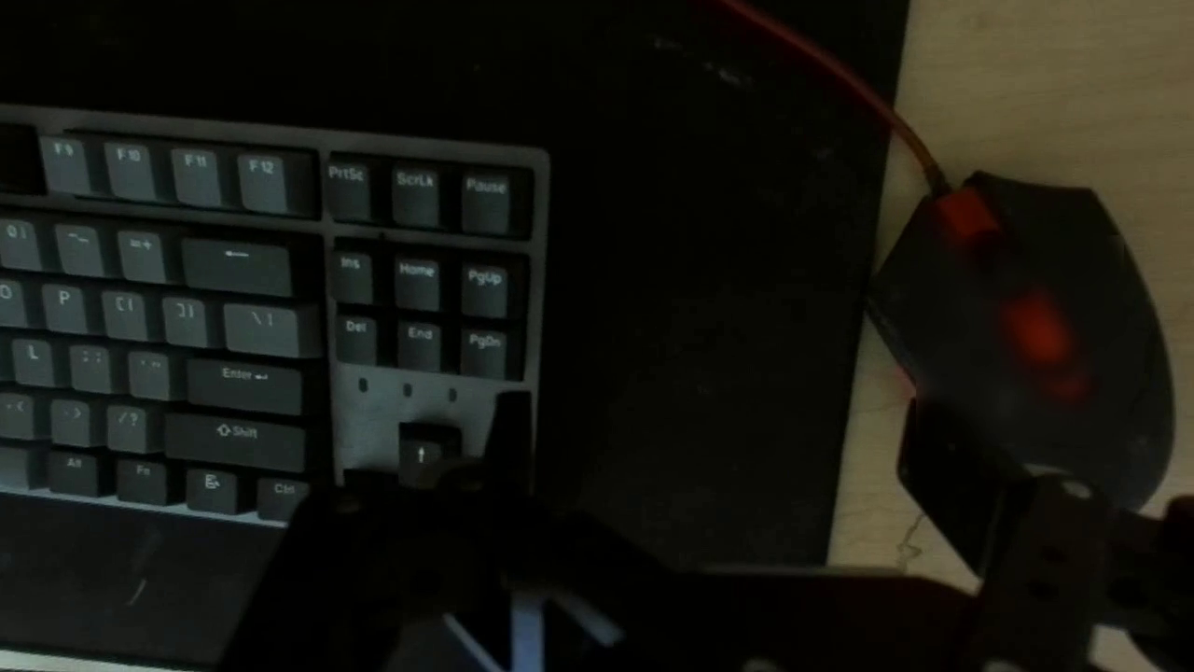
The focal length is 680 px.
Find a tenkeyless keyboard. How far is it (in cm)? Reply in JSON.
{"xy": [270, 317], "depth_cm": 19.1}
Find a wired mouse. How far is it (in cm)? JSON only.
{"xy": [1034, 341], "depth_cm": 18.3}
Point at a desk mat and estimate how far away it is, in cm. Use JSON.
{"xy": [699, 326], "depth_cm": 22.2}
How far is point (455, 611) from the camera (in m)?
0.115
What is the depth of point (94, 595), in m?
0.260
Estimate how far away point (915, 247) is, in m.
0.197
